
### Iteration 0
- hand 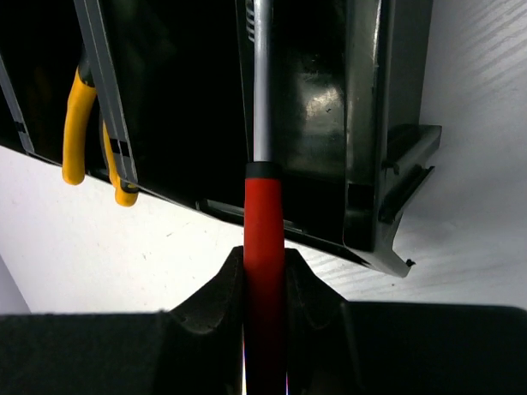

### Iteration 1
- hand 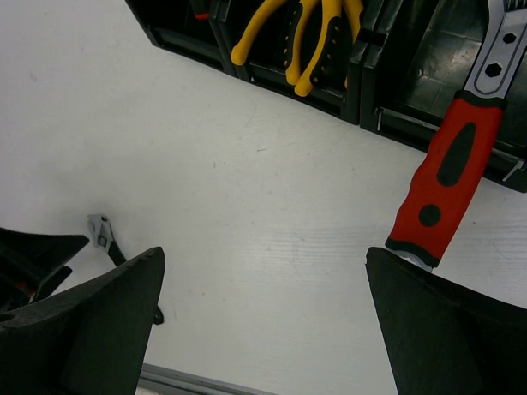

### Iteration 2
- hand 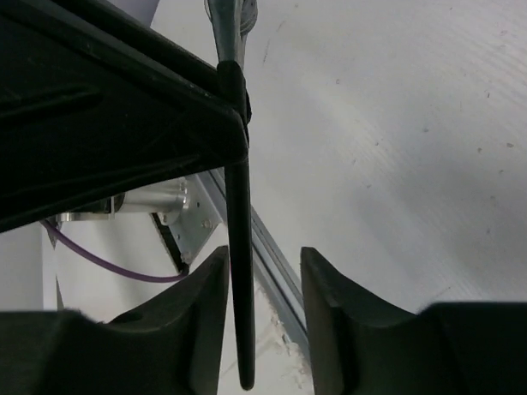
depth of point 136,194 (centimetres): 38.5
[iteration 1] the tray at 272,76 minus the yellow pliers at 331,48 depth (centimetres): 3.6
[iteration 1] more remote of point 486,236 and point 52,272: point 52,272
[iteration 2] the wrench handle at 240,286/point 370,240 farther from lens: point 370,240
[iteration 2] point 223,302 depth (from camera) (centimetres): 12.9
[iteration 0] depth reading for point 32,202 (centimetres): 50.9
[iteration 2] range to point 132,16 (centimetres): 54.2
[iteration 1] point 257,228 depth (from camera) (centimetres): 35.4
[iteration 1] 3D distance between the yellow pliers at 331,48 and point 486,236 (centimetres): 18.1
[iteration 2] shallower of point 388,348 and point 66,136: point 388,348
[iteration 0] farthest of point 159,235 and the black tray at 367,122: point 159,235
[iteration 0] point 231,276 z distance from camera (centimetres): 10.6
